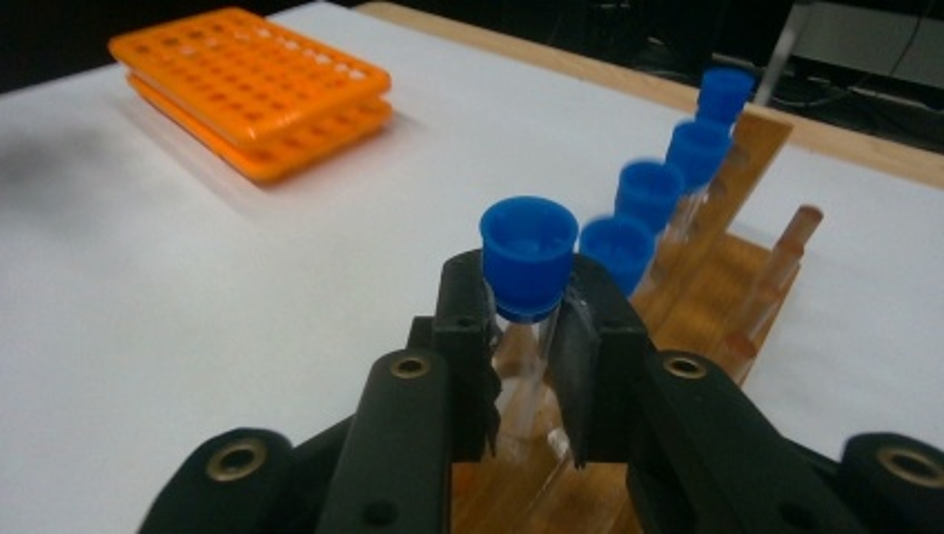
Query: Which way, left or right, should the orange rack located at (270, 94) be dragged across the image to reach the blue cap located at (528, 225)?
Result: Right
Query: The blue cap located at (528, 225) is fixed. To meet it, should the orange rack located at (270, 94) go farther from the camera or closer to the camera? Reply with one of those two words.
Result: Closer
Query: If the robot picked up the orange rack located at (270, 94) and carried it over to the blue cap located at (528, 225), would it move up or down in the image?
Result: Down
